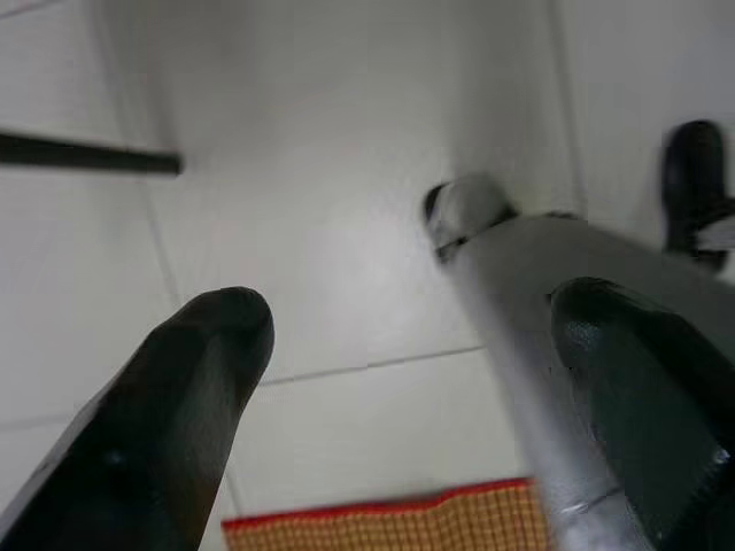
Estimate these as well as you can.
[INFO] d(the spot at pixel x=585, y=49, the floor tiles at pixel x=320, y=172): 323 mm
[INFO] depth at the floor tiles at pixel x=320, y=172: 561 mm
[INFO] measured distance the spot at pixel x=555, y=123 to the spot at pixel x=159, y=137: 469 mm
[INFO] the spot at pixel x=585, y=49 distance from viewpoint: 508 mm
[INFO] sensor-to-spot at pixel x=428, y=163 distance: 543 mm
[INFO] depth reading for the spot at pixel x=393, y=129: 541 mm
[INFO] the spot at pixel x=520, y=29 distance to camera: 511 mm
